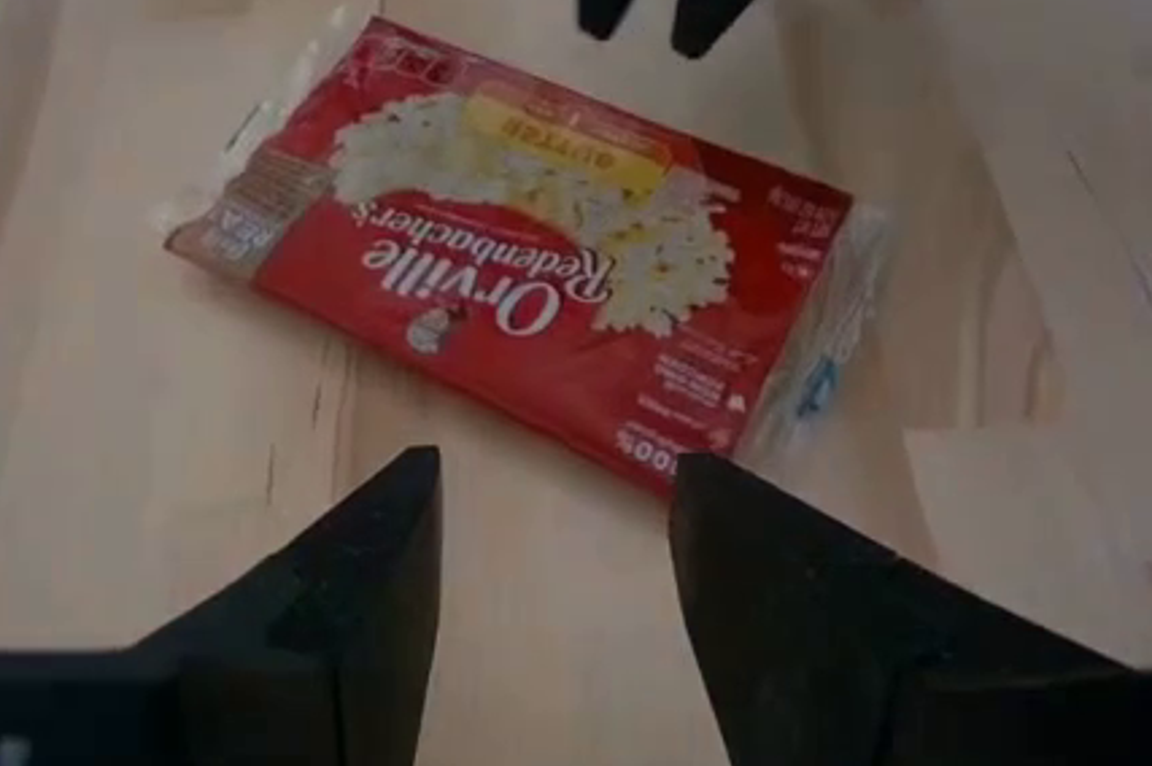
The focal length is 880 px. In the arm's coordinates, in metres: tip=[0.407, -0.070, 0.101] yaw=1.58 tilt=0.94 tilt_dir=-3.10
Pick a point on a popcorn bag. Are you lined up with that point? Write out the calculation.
Popcorn bag: at (576, 257)
Where the gripper would land if it went straight down: (557, 684)
Offset right in the image ≈ 0.009 m
Offset up in the image ≈ 0.102 m
Image right, in the arm's axes = (cos(yaw), sin(yaw)) = (cos(1.58), sin(1.58)) = (-0.009, 1.000)
Image up, in the arm's axes = (-sin(yaw), cos(yaw)) = (-1.000, -0.009)
Move = offset right × image right + offset up × image up = 0.009 × (-0.009, 1.000) + 0.102 × (-1.000, -0.009) = (-0.102, 0.008) m
Goal = tip + move = (0.407, -0.070) + (-0.102, 0.008) = (0.305, -0.062) m
Distance to move = √((-0.102)² + 0.008²) = 0.102 m
Lined up (within 0.02 m)? 0.102 ≥ 0.02, so no
